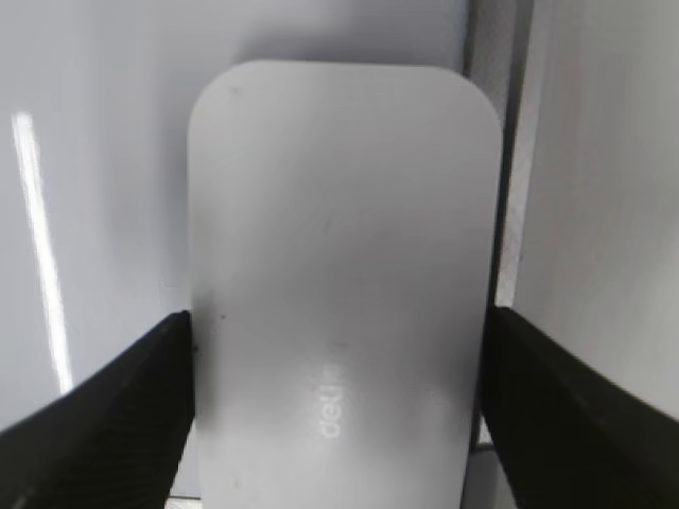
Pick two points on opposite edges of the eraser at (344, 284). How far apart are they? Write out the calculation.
Real span ~ 6.2 cm
Edges: (192, 284), (488, 284)
Apparent span = 488 - 192 = 296 px
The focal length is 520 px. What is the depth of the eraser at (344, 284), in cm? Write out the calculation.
Depth = focal length * real span / apparent span = 520 * 6.2 / 296 = 10.9 cm
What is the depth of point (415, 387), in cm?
11.3
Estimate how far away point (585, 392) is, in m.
0.08
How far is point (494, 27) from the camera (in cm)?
12.5
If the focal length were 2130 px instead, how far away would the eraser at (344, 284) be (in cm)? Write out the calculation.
Depth = focal length * real span / apparent span = 2130 * 6.2 / 296 = 44.6 cm
